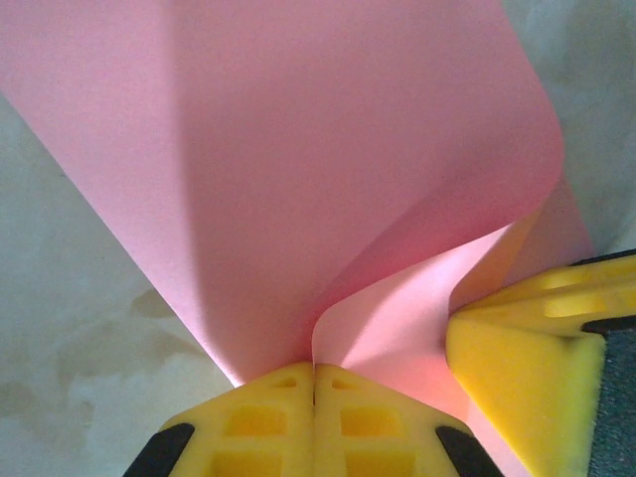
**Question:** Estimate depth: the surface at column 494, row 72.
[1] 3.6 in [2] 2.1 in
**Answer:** 1

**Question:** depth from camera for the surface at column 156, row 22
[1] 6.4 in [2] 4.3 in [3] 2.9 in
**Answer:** 3

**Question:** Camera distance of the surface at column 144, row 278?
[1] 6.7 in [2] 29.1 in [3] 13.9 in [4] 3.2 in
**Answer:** 4

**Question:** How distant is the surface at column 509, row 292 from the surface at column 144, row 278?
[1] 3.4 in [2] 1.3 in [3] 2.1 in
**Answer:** 1

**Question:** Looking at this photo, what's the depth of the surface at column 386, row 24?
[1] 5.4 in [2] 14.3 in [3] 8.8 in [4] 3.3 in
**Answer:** 4

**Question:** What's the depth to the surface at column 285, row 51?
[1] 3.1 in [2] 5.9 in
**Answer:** 1

